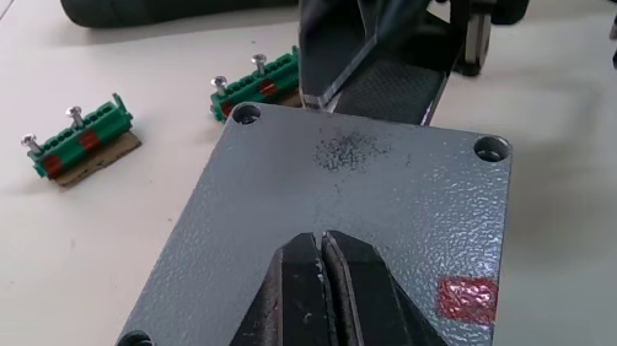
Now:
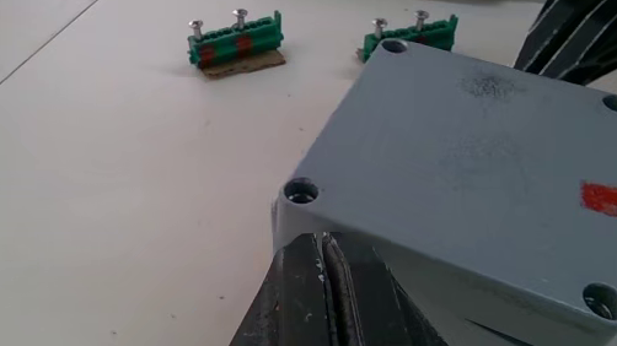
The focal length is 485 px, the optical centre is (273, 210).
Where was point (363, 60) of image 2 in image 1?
[218, 119]
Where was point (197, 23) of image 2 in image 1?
[29, 139]
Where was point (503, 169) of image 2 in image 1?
hidden
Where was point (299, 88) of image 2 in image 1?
[160, 170]
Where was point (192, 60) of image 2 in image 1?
[40, 174]
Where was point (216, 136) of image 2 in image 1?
[85, 257]
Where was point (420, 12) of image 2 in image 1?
[259, 57]
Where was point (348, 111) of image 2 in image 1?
[171, 258]
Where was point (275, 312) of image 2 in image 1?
on the gripper
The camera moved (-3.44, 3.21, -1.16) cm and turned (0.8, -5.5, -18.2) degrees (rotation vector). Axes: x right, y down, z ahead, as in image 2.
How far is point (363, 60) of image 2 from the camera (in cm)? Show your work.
In image 1: (218, 119)
Lens distortion: small
With the camera's turn undone = (218, 119) rotated by (-0.8, 5.5, 18.2) degrees = (294, 121)
Disparity in x = 294 - 363 = -69 px
Pixels from centre = 294 - 273 = 21 px
Depth = (focal length · move right - pixels from centre · move ahead) / disparity = (485 · (-3.44) - 21 · (-1.16)) / (-69) = (-1668.4 - (-24.36)) / (-69) = -1644.04 / (-69) = 23.8 cm
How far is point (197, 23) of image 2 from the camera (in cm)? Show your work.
In image 1: (29, 139)
Lens distortion: small
With the camera's turn undone = (29, 139) rotated by (-0.8, 5.5, 18.2) degrees = (116, 86)
Disparity in x = 116 - 197 = -81 px
Pixels from centre = 116 - 273 = -157 px
Depth = (focal length · move right - pixels from centre · move ahead) / disparity = (485 · (-3.44) - (-157) · (-1.16)) / (-81) = (-1668.4 - 182.12) / (-81) = -1850.52 / (-81) = 22.8 cm
